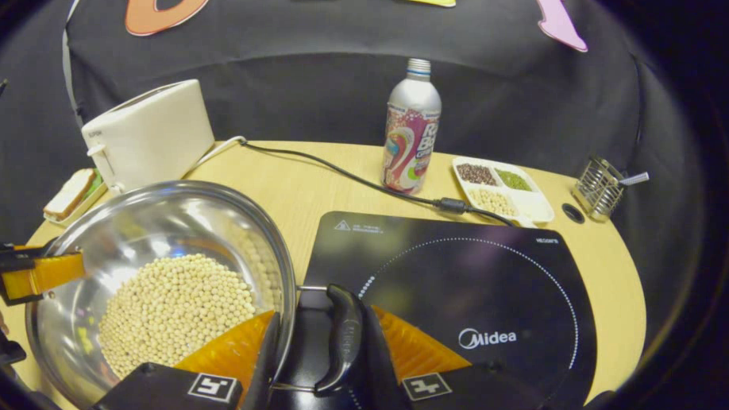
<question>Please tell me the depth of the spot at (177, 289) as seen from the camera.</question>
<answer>Roughly 17.9 cm</answer>
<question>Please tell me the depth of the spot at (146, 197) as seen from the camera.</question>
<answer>Roughly 19.3 cm</answer>
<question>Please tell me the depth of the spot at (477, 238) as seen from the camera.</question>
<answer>Roughly 22.9 cm</answer>
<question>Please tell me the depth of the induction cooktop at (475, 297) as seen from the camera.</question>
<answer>Roughly 17.6 cm</answer>
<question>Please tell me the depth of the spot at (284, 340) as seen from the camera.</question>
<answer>Roughly 11.0 cm</answer>
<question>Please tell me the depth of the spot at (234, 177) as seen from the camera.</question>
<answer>Roughly 37.0 cm</answer>
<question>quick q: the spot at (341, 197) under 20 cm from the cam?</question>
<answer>Nope</answer>
